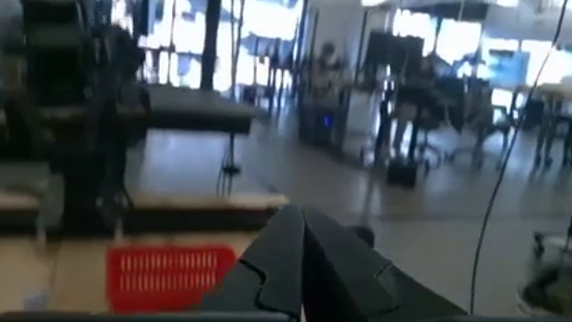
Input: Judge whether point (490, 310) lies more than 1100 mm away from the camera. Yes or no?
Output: Yes
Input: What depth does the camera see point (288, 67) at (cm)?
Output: Roughly 451.6 cm
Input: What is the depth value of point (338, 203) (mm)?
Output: Roughly 3648 mm
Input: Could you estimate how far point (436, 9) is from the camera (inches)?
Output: Roughly 174.9 in
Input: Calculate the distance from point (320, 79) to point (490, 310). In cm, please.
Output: Roughly 278.7 cm
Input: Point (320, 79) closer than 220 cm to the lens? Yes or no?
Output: No
